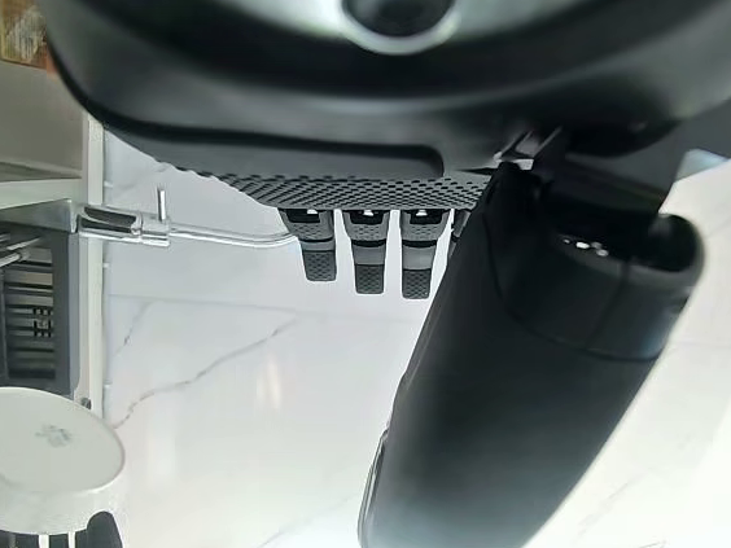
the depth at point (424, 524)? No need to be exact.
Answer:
Around 0.07 m.
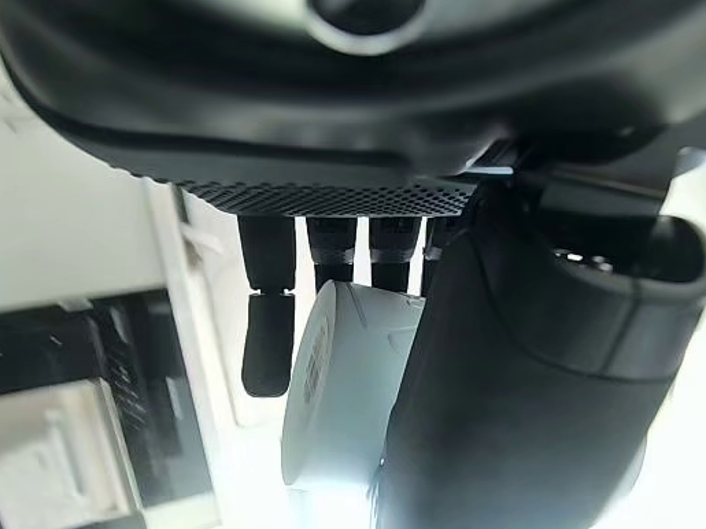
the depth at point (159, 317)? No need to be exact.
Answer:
Around 0.93 m.
